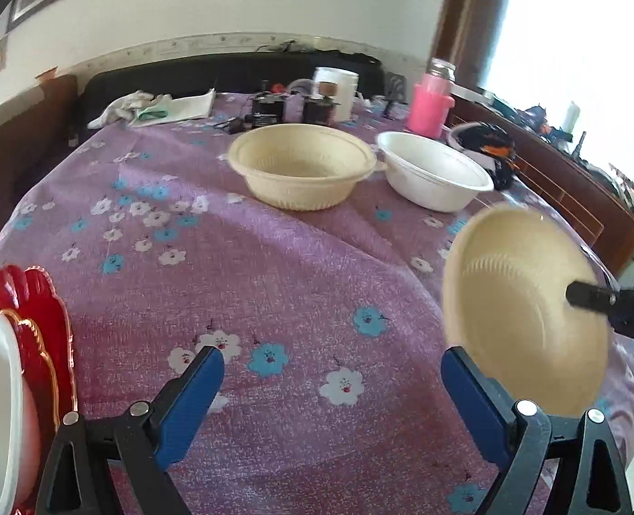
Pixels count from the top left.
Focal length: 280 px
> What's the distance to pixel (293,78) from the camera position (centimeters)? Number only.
129.0
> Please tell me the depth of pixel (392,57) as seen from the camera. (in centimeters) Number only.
150.3
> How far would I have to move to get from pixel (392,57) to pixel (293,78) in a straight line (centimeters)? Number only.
78.2
